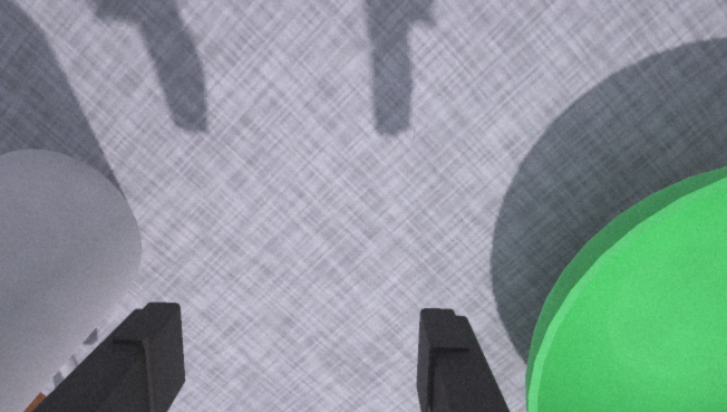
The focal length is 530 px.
Need depth of pixel (403, 339) from the camera. (in mm) Digits only. -> 229
the camera and the bowl at (694, 334) more than 100 millimetres apart? -> yes
Check if pixel (277, 363) is closer to camera than pixel (617, 3). -> no
If I'm looking through this camera, how far away is pixel (401, 17)? (in mm) Digits only. -> 188
Quick one: depth of pixel (297, 208)? (in mm) Digits only. -> 209
Using depth, how far is pixel (277, 363) from the bowl at (694, 334)? (in mm) Digits only. -> 176
Give me the depth of pixel (566, 182). (in mm) Digits only. -> 207
